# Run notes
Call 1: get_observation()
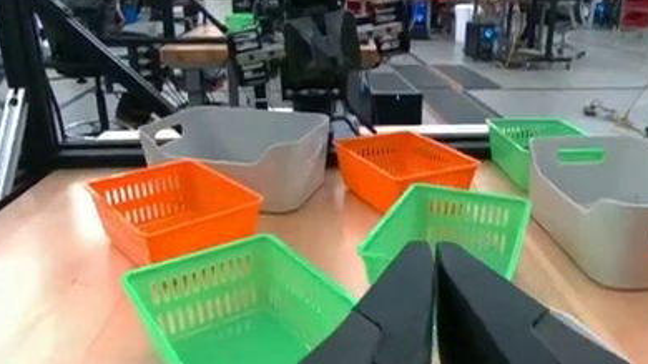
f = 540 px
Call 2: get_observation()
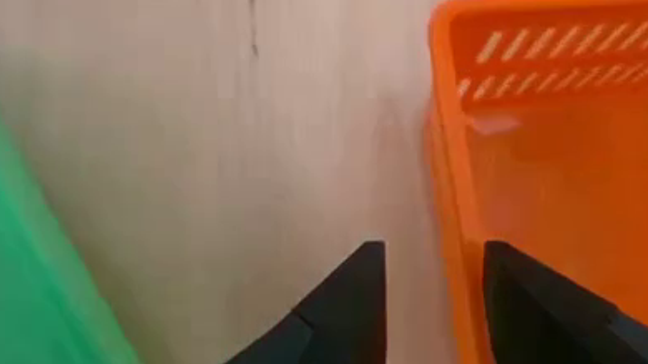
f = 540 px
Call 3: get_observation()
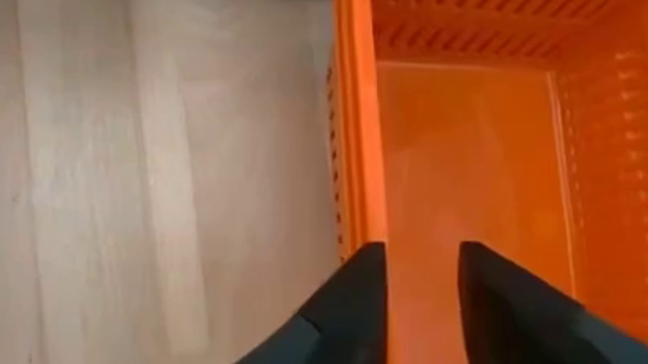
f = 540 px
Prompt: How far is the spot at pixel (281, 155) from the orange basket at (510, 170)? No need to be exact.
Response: 91 millimetres

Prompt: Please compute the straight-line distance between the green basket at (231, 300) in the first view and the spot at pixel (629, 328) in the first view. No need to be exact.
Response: 306 millimetres

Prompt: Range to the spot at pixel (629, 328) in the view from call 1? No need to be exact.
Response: 390 millimetres

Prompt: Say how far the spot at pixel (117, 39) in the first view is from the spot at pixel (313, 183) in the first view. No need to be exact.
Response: 1823 millimetres

